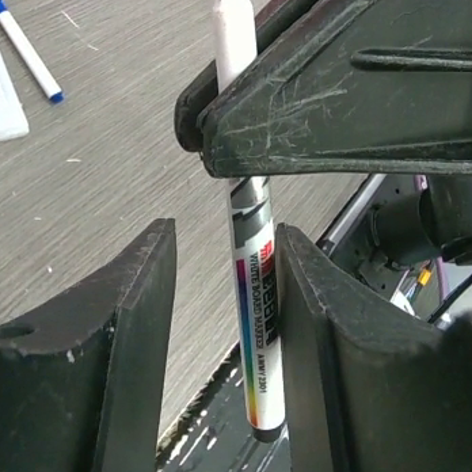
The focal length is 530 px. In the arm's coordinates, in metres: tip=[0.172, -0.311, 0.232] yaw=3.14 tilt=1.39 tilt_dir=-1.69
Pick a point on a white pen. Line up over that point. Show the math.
White pen: pixel (250, 210)
Where the gripper would land: (223, 232)
Gap right in the picture ≈ -0.013 m (measured parallel to the ground, though from here the point appears right of the landing spot)
Gap up in the picture ≈ -0.007 m (measured parallel to the ground, though from here the point appears above the landing spot)
Picture right, in the arm's axes = (cos(yaw), sin(yaw)) = (cos(3.14), sin(3.14)) = (-1.000, 0.002)
Picture up, in the arm's axes = (-sin(yaw), cos(yaw)) = (-0.002, -1.000)
Move = gap right × picture right + gap up × picture up = -0.013 × (-1.000, 0.002) + (-0.007) × (-0.002, -1.000) = (0.013, 0.007) m
Goal = tip + move = (0.172, -0.311) + (0.013, 0.007) = (0.185, -0.304) m
Length of the move = √(0.013² + 0.007²) = 0.015 m
Already lined up (within 0.02 m)? 0.015 < 0.02, so yes
